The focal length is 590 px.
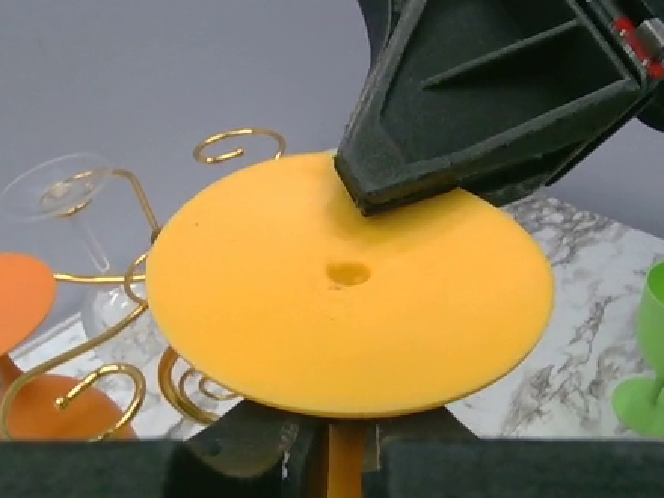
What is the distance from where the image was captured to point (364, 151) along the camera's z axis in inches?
5.05

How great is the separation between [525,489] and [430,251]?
8.5 cm

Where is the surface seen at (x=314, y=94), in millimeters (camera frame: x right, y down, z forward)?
(-26, -247, 958)

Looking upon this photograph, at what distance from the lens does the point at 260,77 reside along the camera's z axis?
86.2 centimetres

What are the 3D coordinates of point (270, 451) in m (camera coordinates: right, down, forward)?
(-0.007, 0.025, 0.074)

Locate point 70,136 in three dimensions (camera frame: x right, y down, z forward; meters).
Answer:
(-0.294, -0.127, 0.694)

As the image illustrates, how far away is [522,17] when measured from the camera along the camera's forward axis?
159 mm

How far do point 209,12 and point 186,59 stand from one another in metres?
0.07

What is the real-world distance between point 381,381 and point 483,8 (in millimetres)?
120

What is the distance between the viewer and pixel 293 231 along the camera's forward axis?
0.12 m

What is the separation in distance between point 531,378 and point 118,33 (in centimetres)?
59.6

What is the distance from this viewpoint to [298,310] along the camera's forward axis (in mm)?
102

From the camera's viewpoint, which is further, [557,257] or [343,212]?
[557,257]

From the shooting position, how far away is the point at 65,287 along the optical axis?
0.77m

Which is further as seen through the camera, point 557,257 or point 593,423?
point 557,257

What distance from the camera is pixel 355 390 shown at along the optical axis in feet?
0.28

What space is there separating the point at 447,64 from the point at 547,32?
0.089ft

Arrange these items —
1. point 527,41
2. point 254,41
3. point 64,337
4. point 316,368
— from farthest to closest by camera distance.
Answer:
point 254,41
point 64,337
point 527,41
point 316,368

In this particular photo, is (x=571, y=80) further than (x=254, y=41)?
No

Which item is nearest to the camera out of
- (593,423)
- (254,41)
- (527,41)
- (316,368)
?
(316,368)

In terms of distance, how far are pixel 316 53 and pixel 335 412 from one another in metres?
0.90

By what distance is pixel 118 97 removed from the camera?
2.354 ft

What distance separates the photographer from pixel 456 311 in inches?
3.94
